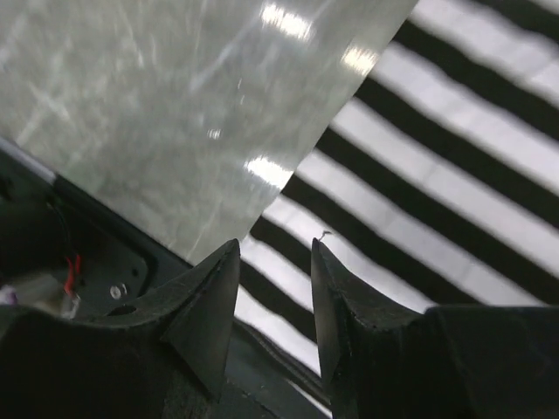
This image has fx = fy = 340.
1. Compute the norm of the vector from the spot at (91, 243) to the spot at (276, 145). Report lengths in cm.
18 cm
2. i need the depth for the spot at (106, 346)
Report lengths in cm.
5 cm
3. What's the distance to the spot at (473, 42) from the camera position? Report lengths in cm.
19 cm
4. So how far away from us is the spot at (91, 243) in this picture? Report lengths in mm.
279 mm
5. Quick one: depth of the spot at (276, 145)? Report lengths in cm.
23 cm
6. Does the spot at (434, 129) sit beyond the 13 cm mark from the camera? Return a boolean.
True
